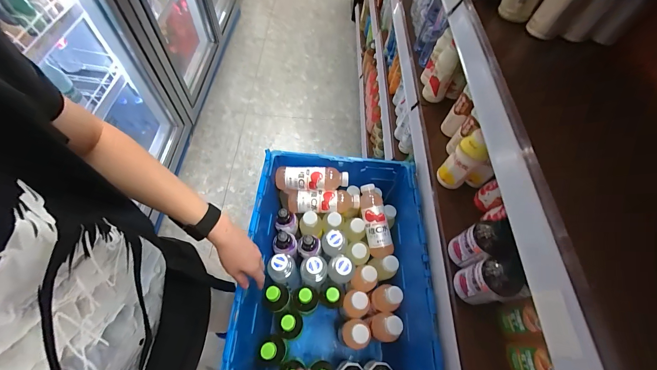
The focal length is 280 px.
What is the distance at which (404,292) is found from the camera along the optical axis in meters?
0.703

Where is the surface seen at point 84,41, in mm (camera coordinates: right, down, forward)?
(-981, -577, 1115)

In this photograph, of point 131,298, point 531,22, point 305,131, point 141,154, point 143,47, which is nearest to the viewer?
point 131,298

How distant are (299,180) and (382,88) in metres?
0.953

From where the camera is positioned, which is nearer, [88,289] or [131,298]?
[88,289]

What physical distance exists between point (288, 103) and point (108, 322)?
6.021ft

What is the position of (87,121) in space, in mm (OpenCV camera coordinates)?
(-309, -81, 356)

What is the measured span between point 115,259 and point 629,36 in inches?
38.07

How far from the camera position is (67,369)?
0.728ft

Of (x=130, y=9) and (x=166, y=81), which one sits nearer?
(x=130, y=9)

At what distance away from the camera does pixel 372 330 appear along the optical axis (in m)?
0.702

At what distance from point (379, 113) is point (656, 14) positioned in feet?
3.262

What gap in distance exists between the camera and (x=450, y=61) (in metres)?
0.776

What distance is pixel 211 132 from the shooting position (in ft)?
5.697

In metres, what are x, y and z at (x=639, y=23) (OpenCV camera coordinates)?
(0.622, -0.323, 0.556)

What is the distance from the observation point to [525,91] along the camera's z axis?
75.9 cm

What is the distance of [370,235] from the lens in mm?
755

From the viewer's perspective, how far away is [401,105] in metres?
1.219

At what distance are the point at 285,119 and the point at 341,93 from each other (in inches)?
17.25

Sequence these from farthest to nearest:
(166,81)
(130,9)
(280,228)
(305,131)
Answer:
1. (305,131)
2. (166,81)
3. (130,9)
4. (280,228)

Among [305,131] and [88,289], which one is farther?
[305,131]

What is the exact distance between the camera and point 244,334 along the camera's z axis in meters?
0.626

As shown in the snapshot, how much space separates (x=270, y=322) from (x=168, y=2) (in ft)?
6.272
